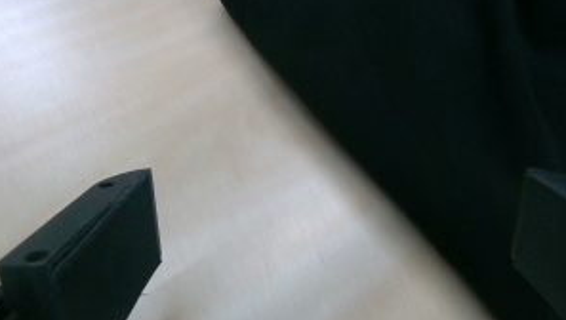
Question: What's the range from the camera to point (319, 292)? Don't use digits.
Answer: Thirteen centimetres.

Question: Depth of point (345, 275) from the viewer? Don't use digits.
Answer: Thirteen centimetres.

Question: Please tell me the depth of point (565, 200) as seen from the camera. Don't use digits.
Answer: Seven centimetres.

Question: Need the farther of point (483, 300) and point (547, 105) from the camera.
Answer: Point (547, 105).

Question: What's the camera depth reading for point (475, 149)? Don't use digits.
Answer: Fifteen centimetres.

